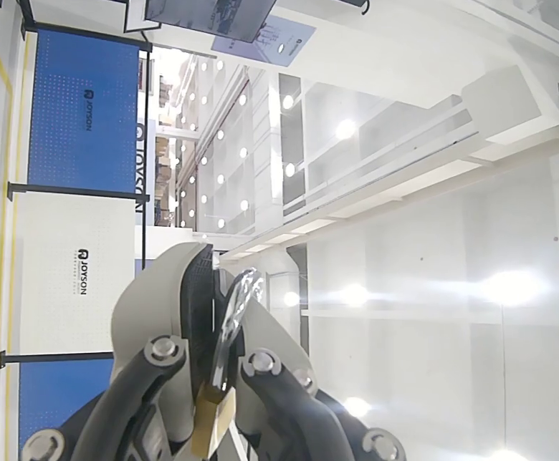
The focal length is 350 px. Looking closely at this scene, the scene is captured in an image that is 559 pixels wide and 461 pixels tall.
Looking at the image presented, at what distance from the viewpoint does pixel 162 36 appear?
297.9cm

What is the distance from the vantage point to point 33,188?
98.11 inches

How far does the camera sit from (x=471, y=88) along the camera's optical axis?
403.5cm

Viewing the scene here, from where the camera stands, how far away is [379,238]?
20.463 ft

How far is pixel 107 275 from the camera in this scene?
2688 millimetres

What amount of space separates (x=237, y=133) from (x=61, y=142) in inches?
253.24

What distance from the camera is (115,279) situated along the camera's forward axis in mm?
2710

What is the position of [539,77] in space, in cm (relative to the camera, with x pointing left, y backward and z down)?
(-240.7, -364.9, -141.4)

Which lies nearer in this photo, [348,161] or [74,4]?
[74,4]

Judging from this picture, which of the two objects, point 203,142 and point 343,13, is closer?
point 343,13

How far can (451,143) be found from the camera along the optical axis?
495.2cm

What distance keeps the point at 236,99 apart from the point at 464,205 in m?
5.919

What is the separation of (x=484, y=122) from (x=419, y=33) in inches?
50.51

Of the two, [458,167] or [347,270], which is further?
[347,270]

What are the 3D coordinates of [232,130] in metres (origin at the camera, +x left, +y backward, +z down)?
(1.196, -8.987, -2.510)

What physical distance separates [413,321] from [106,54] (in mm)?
5368

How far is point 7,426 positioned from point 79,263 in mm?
1449

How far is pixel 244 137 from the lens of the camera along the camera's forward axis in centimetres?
863.0

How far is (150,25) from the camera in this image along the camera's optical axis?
2486 millimetres

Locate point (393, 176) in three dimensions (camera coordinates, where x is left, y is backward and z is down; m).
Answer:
(-1.606, -5.390, -0.755)

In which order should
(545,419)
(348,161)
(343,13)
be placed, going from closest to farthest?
(343,13), (545,419), (348,161)

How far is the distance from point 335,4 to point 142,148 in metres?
1.896

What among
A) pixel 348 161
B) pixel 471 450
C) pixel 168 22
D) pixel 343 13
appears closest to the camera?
pixel 168 22
